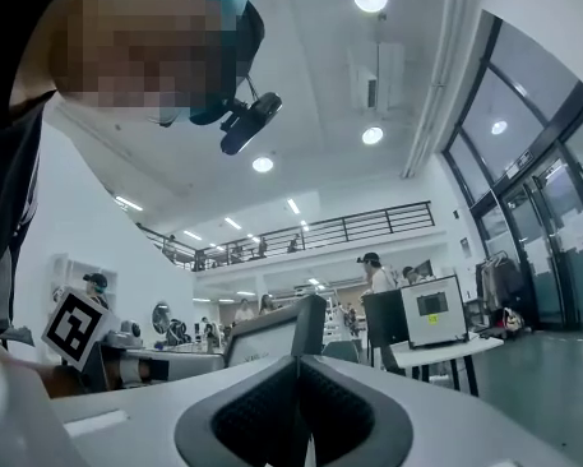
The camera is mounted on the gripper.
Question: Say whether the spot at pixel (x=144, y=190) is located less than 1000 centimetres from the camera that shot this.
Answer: yes

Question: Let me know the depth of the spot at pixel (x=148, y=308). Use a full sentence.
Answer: The camera sees the spot at pixel (x=148, y=308) at a depth of 2.715 metres.

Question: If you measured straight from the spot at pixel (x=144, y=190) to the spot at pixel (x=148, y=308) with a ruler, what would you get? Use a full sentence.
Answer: Measured point to point, the spot at pixel (x=144, y=190) and the spot at pixel (x=148, y=308) are 5.216 metres apart.

